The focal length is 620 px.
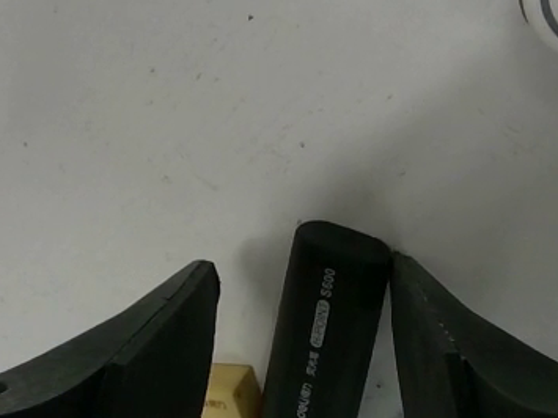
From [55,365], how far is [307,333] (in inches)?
2.92

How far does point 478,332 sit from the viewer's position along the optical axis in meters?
0.09

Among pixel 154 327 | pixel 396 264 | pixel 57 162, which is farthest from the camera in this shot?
pixel 57 162

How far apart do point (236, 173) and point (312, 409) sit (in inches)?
2.49

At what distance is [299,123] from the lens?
0.14 m

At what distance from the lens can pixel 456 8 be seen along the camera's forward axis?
0.12 m

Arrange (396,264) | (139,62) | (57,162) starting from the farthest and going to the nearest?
(57,162) → (139,62) → (396,264)

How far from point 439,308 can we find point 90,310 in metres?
0.14

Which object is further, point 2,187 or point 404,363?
point 2,187

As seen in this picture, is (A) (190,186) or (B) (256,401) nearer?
(A) (190,186)

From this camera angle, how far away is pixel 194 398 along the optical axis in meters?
0.12

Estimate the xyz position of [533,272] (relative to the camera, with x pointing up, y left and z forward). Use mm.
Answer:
(-14, -57, 136)

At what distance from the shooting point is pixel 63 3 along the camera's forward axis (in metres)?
0.16

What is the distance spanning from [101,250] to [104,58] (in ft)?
0.20

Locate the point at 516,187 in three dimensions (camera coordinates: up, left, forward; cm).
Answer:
(0.5, -5.1, 13.0)

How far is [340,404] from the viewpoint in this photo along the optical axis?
15.9 centimetres

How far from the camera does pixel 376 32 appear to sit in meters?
0.13

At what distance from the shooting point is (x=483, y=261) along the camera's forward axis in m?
0.14

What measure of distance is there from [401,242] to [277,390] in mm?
52

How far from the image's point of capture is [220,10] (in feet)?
0.46

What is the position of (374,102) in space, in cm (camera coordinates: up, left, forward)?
(2.3, -2.1, 13.4)

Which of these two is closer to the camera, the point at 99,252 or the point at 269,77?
the point at 269,77

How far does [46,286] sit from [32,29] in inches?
3.43
